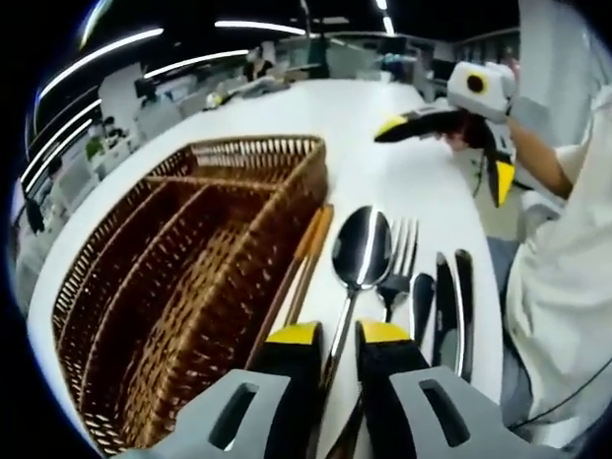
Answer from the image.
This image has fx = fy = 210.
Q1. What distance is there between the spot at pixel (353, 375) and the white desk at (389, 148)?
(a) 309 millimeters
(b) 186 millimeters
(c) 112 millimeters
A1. a

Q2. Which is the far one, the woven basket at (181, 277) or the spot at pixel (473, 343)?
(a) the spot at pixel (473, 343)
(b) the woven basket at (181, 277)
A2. b

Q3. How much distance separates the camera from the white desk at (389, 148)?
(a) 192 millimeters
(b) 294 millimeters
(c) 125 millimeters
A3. b

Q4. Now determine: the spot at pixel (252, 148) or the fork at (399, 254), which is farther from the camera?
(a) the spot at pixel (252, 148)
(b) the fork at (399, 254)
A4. a

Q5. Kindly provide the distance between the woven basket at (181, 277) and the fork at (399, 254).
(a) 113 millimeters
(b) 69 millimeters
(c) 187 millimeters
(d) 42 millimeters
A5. c

